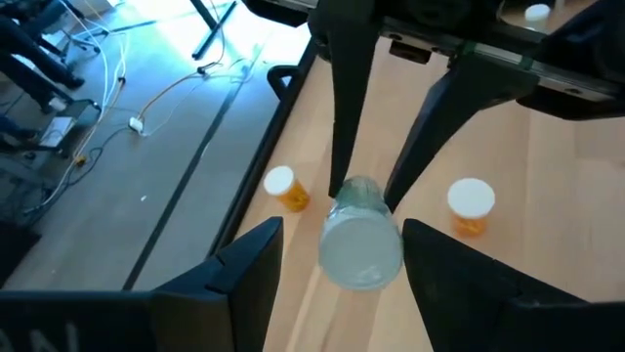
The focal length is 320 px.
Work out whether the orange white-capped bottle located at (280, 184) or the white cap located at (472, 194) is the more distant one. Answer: The orange white-capped bottle
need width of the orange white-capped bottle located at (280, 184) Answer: ~3.8 centimetres
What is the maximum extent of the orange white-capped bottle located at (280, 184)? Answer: ~7.4 centimetres
